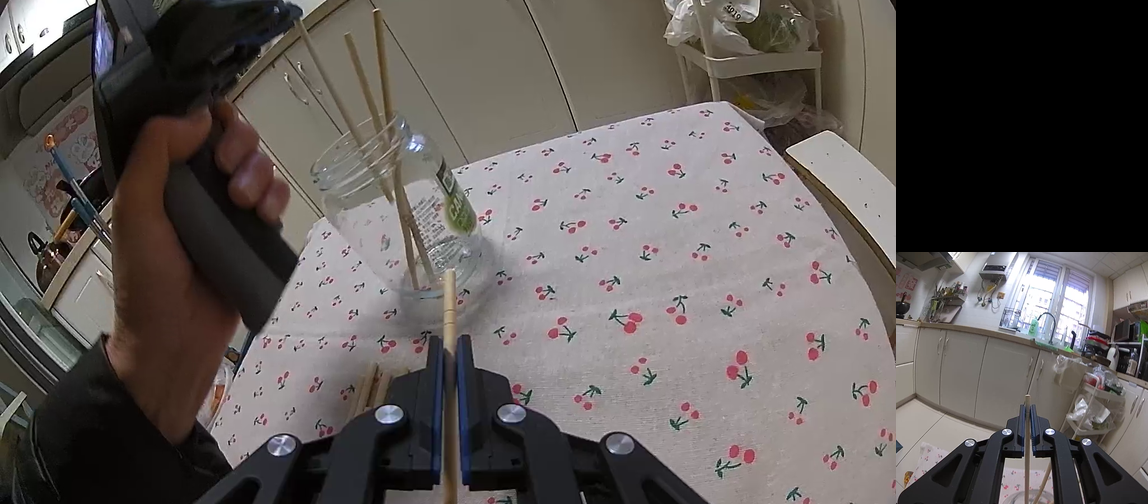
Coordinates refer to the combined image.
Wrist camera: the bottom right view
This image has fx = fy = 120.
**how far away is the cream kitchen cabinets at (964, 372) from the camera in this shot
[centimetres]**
83.3 centimetres

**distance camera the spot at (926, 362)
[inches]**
31.8 inches

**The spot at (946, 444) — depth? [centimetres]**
62.2 centimetres

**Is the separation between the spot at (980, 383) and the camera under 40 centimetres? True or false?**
false

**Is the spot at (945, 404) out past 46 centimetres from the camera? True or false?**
true

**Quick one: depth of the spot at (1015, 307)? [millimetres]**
1310 millimetres

